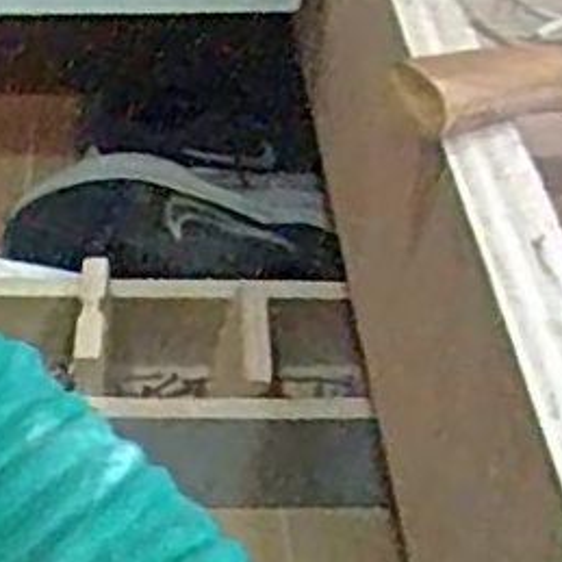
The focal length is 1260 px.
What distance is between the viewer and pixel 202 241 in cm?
100.9

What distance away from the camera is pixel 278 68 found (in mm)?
980

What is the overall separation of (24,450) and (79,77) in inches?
33.37

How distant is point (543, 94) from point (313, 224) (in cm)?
47.2

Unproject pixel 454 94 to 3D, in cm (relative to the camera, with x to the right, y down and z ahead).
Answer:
(7.1, -7.6, 51.8)

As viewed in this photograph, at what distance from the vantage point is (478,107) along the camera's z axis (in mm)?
535

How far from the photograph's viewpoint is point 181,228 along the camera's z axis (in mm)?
1009

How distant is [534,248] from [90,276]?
0.479 metres

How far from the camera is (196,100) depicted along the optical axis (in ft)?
3.547

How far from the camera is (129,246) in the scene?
1.029 metres

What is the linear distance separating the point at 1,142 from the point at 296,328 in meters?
0.436

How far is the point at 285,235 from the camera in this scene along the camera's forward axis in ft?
3.286

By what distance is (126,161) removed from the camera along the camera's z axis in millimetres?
1014

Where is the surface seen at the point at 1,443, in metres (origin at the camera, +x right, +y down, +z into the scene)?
(-0.070, 0.041, 0.312)

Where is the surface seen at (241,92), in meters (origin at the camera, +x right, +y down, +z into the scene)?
(-0.032, -0.155, 1.032)

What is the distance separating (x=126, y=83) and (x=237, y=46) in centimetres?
15.6

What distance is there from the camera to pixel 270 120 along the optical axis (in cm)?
105.4
